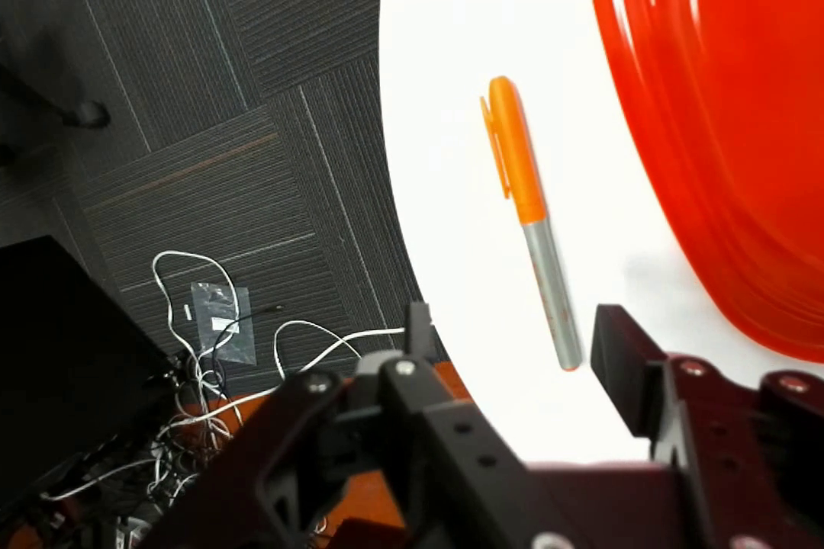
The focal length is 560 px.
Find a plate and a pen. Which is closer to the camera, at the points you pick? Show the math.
Plate: pixel (817, 152), depth ≈ 20.5 cm
Pen: pixel (533, 216), depth ≈ 25.7 cm
Comparison: 20.5 < 25.7
Closer to the camera: plate
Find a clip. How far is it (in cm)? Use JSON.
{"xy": [496, 149], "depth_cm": 25.6}
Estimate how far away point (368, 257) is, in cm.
112.6
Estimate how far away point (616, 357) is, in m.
0.149
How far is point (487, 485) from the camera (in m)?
0.082
